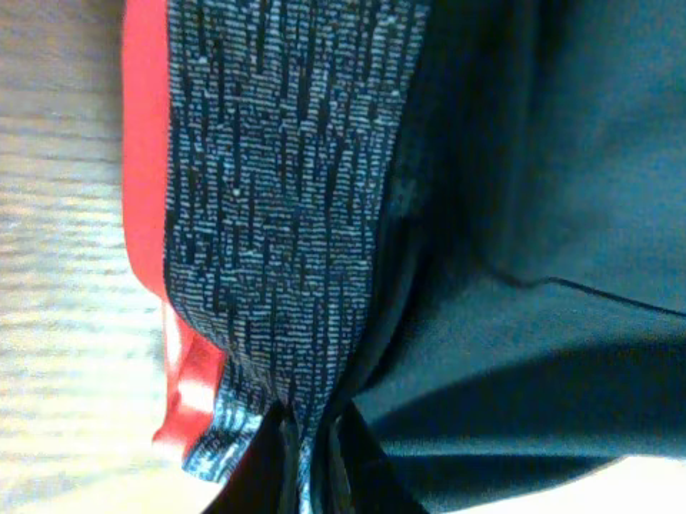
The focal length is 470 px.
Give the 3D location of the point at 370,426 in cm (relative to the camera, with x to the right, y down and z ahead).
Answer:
(0.8, 5.1, 14.0)

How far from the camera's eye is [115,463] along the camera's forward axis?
13.4cm

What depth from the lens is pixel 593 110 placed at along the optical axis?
0.349 ft

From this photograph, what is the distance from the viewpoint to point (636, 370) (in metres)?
0.150

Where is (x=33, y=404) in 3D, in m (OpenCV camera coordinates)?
(-0.085, 0.041, 0.121)

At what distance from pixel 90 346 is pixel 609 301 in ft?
0.460

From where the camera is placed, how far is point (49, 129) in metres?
0.091

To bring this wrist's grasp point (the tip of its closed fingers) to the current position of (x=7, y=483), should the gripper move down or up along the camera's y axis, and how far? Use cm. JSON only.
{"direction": "down", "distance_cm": 3.5}

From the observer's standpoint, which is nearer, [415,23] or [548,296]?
[415,23]

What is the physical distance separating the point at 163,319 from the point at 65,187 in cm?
3.8

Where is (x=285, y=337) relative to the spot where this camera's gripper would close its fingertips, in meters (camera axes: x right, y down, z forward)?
(-0.006, -0.016, 0.009)

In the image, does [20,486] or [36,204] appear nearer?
[36,204]

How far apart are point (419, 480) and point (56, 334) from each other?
0.120 meters

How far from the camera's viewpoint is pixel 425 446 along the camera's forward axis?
0.146 meters

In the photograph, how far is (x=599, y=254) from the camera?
0.124 meters

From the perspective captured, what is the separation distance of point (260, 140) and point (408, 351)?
6.8cm

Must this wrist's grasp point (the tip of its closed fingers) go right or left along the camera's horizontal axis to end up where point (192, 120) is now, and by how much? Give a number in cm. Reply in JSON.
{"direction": "left", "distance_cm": 2.3}

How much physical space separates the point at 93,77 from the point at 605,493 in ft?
0.673

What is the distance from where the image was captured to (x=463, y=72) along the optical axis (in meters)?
0.098

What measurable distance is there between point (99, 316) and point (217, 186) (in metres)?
0.049

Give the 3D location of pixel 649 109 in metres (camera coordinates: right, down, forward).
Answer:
(0.069, -0.034, 0.109)

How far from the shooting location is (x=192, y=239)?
97mm

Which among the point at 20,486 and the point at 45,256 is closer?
the point at 45,256

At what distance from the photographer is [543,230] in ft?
0.386

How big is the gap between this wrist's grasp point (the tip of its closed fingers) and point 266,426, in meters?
0.020
